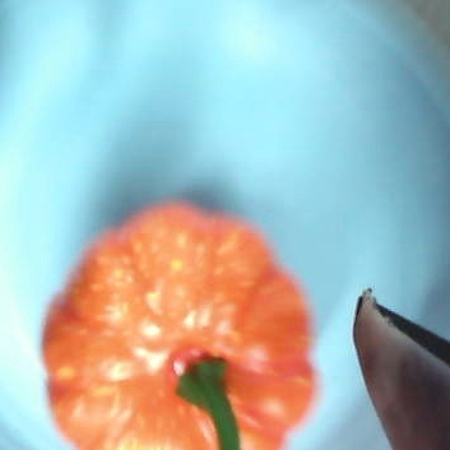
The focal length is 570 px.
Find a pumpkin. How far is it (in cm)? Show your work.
Pixel: (181, 342)
Edge pixels: (44, 358), (311, 332)
Size in pixels = sqrt((311 - 44)^2 + (358 - 332)^2) = 268 px
Real size: about 6.9 cm
Distance from the camera = focal length * real size / size in pixels = 570 * 6.9 / 268 = 14.7 cm
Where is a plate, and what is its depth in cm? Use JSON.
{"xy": [165, 89], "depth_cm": 20.3}
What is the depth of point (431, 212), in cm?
19.3
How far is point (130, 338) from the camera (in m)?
0.145
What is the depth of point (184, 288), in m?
0.145
